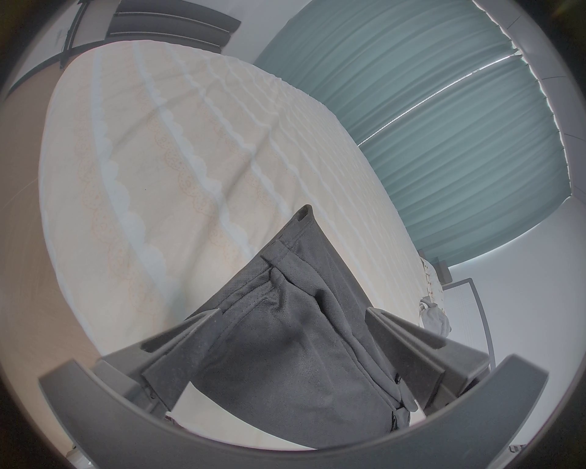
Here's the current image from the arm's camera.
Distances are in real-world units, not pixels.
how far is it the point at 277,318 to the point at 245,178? around 6.0 in
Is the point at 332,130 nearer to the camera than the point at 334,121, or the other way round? the point at 332,130
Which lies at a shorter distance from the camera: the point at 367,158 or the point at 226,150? the point at 226,150
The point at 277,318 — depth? around 5.1 in
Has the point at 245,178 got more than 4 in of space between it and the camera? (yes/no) yes
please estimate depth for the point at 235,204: around 6.1 in
